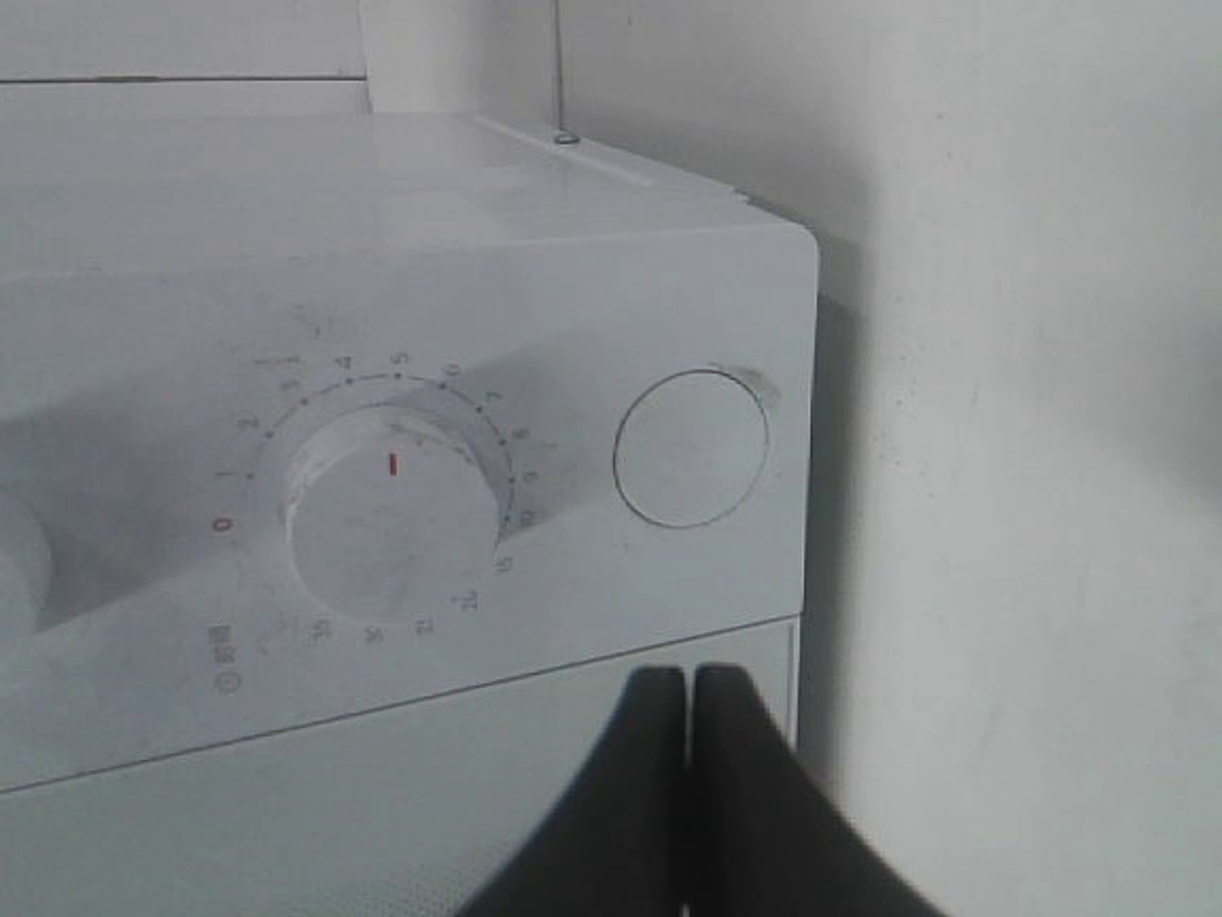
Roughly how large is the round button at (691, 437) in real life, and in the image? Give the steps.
Physical size ≈ 3.5 cm
Endpoints: (691, 372), (691, 527)
Size in the image = 527 - 372 = 155 px
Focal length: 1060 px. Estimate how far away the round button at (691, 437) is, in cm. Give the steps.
Depth = focal length · physical size / size in the image = 1060 · 3.5 / 155 = 23.9 cm
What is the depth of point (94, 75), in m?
0.835
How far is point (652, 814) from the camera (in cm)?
8.5
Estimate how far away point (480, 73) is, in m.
0.574
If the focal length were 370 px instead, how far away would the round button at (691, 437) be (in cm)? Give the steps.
Depth = focal length · physical size / size in the image = 370 · 3.5 / 155 = 8.4 cm
